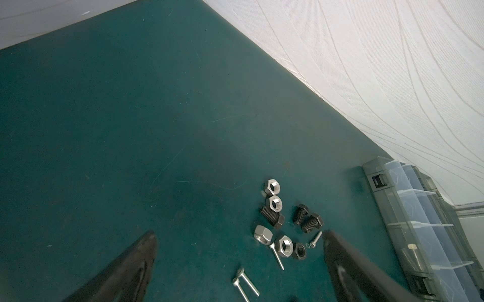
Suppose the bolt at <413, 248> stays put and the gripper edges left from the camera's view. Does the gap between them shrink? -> no
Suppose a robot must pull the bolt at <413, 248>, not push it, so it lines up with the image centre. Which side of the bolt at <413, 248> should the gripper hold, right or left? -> left
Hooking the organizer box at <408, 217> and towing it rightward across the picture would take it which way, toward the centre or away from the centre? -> away from the centre
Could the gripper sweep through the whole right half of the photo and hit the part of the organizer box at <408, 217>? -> yes
